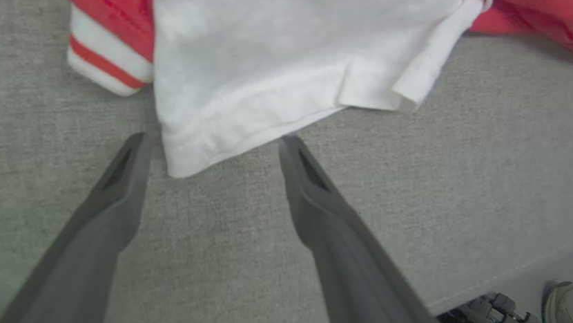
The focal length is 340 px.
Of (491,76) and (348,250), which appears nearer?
(348,250)

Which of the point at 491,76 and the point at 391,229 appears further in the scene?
the point at 491,76

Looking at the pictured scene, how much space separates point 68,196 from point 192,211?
0.141 feet

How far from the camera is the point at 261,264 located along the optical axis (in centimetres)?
13.8

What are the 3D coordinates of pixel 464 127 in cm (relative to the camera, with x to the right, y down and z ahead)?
(8.8, -1.8, 18.5)

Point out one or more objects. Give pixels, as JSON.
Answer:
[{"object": "shoe", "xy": [571, 314]}]

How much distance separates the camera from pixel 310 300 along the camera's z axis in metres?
0.15

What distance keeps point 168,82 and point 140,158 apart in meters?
0.03

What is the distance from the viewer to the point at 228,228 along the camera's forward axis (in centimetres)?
13.1

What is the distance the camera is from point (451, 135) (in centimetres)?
18.1

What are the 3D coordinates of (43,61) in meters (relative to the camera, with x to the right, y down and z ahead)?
(-0.079, -0.032, 0.096)

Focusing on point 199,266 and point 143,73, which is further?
point 199,266

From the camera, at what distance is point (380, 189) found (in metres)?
0.16

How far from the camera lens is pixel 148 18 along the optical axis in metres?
0.10

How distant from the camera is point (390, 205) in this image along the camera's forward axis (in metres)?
0.17

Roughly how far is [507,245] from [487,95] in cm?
7.8

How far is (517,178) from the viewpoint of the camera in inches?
8.01

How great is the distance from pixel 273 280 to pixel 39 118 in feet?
0.34
